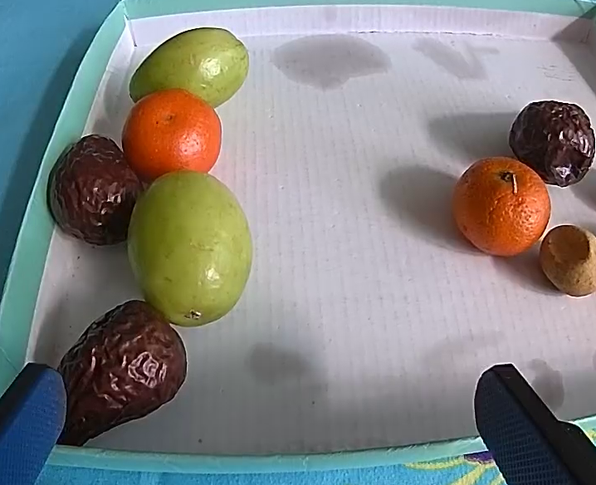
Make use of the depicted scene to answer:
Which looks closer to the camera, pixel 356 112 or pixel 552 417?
pixel 552 417

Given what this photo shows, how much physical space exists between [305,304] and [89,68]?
0.148 m

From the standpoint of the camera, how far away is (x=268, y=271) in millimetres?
176

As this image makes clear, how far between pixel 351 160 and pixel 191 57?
7.9cm

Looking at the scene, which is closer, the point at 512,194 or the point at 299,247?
the point at 512,194

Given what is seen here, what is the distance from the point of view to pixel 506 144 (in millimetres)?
214

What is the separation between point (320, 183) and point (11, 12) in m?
0.279

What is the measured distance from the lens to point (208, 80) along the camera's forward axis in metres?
0.201

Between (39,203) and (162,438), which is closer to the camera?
(162,438)

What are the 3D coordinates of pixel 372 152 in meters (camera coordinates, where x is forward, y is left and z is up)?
(0.209, -0.031, 0.037)

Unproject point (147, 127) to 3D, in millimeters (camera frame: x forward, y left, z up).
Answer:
(177, 55, 42)

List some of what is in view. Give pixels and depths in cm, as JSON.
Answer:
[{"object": "dark round fruit", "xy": [552, 141], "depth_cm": 17.6}]

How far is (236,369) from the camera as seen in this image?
155mm

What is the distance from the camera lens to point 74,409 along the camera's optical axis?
0.410 ft

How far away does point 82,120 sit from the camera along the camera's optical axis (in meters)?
0.200

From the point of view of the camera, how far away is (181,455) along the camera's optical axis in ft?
0.385

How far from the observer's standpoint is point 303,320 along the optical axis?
0.165 meters

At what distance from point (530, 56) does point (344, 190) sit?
157mm
